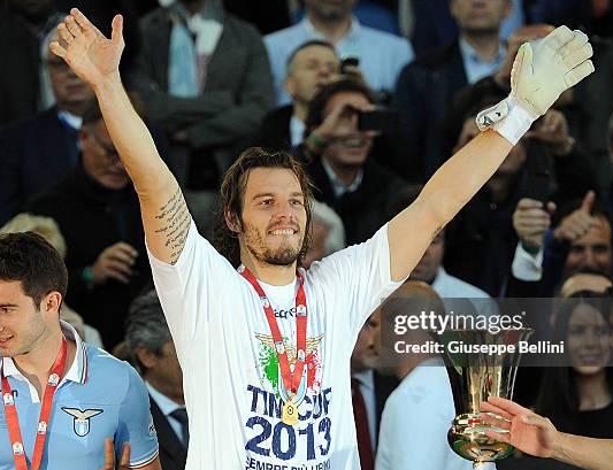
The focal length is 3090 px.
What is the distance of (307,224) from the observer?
410 inches

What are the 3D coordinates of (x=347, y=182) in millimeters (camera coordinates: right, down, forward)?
(215, -275, 16094)

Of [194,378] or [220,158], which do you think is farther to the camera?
[220,158]

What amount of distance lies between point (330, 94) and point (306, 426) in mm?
6426

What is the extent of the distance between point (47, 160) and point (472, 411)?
6.33 meters

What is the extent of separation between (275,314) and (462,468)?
7.89ft

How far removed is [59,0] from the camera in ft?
61.4

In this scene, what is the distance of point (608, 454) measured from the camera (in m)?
9.97

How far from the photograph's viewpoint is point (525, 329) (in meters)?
13.3

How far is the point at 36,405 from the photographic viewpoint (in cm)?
1013

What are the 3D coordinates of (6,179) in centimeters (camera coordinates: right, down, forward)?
(-159, -29, 1640)

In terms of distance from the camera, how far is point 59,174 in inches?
648

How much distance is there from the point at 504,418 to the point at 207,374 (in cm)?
96

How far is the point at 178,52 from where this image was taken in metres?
18.0

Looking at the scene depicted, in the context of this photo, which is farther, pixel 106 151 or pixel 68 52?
pixel 106 151

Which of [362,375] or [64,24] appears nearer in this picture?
[64,24]

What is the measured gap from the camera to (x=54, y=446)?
10.1m

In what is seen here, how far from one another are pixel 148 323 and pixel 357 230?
8.08 ft

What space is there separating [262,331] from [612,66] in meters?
8.11

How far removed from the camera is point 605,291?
540 inches

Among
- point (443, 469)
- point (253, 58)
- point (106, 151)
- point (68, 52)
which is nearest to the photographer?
point (68, 52)

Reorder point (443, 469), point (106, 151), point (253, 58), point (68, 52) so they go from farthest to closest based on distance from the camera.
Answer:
point (253, 58)
point (106, 151)
point (443, 469)
point (68, 52)

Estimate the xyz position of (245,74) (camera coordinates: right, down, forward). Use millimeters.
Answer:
(-355, -939, 18050)
